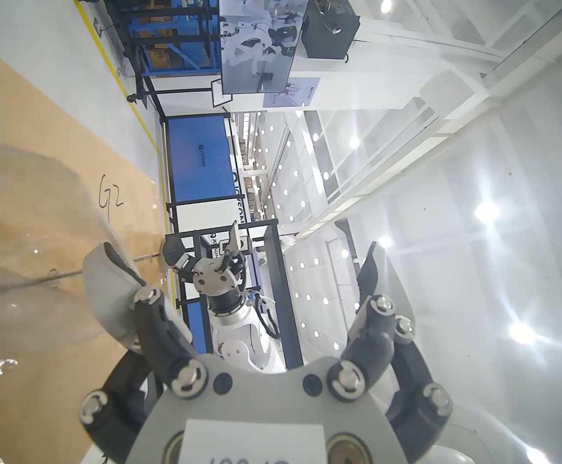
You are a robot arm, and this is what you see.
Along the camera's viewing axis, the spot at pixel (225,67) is 2242 mm out.
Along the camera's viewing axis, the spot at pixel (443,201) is 4198 mm out.
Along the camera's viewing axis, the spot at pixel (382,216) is 5068 mm out.
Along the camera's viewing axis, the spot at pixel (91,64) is 1485 mm out.
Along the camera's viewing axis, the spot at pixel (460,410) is 3598 mm out.
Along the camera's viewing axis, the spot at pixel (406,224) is 4676 mm out.
